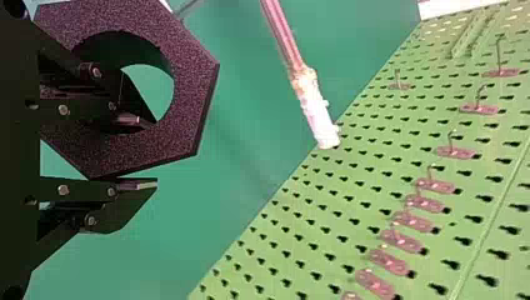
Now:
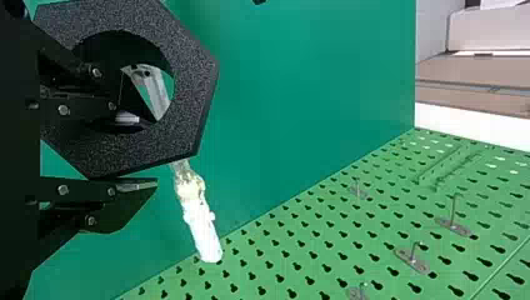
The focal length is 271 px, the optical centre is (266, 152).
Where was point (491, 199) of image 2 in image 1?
[525, 40]
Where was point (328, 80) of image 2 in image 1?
out of view
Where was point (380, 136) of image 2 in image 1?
[396, 37]
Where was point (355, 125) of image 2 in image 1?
[373, 32]
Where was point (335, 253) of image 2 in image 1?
[407, 133]
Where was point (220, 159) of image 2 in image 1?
[276, 93]
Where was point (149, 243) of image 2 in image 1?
[243, 187]
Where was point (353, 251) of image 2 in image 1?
[422, 126]
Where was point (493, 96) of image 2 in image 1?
out of view
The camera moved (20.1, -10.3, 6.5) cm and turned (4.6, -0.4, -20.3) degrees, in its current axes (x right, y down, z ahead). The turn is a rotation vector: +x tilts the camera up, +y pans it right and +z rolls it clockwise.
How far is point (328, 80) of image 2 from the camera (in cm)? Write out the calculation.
Same point in image 1: out of view, so can't triangulate
Depth by eye ≈ 81.5 cm
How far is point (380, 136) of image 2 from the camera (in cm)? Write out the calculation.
Same point in image 1: (396, 37)
Lens distortion: small
With the camera's turn undone = (396, 37) rotated by (-4.6, 0.4, 20.3) degrees = (423, 112)
Shift in x = 423 - 380 = 43 px
Pixels from centre = 423 - 266 = 157 px
Depth = (focal length · move right - pixels from centre · move ahead) / shift = (271 · 20.1 - 157 · 6.5) / 43 = (5447.1 - 1020.5) / 43 = 4426.6 / 43 = 102.9 cm
